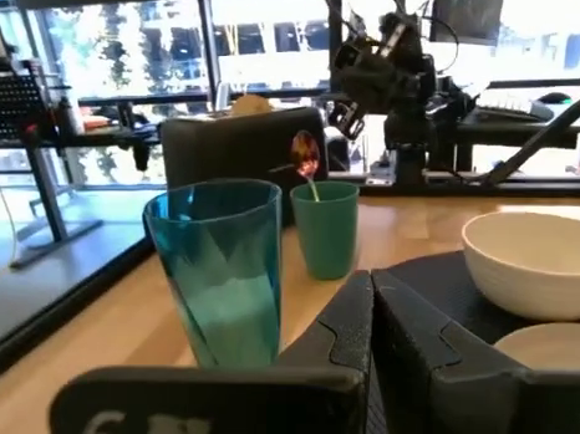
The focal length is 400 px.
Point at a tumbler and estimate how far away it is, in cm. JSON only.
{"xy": [214, 285], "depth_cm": 25.2}
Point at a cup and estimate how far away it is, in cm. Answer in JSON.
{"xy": [326, 229], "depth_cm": 44.7}
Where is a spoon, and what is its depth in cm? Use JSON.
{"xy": [309, 173], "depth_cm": 49.7}
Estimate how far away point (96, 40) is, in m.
3.760
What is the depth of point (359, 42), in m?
0.593
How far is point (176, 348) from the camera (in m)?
0.374
